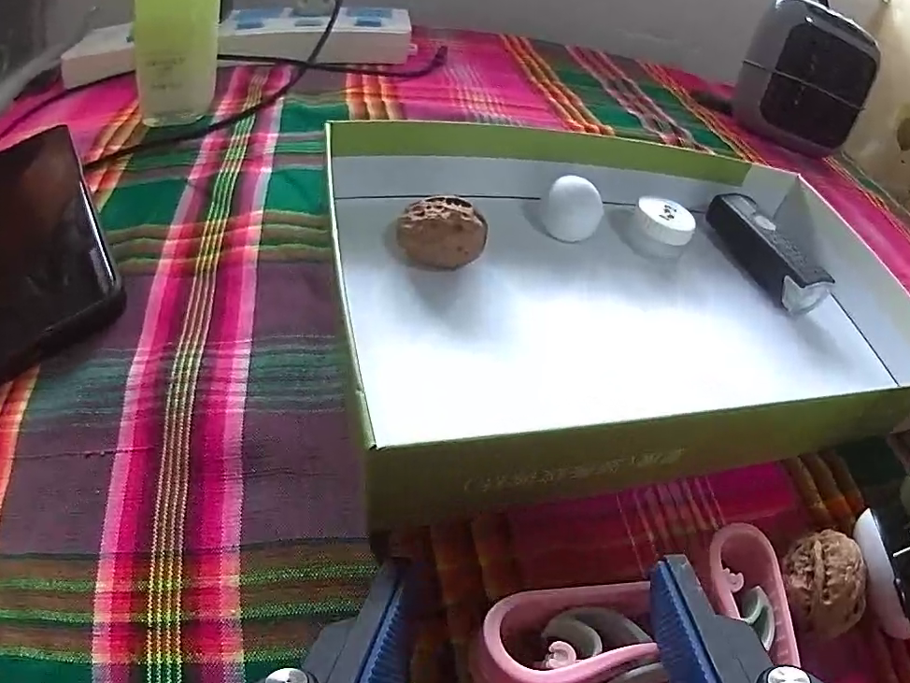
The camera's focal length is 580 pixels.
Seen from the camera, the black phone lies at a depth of 13.4 cm.
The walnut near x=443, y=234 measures 3.0 cm across.
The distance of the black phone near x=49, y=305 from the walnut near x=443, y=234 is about 13.6 cm.
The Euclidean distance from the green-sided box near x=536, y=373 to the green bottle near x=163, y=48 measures 24.9 cm.
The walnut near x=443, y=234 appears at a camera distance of 17.6 cm.
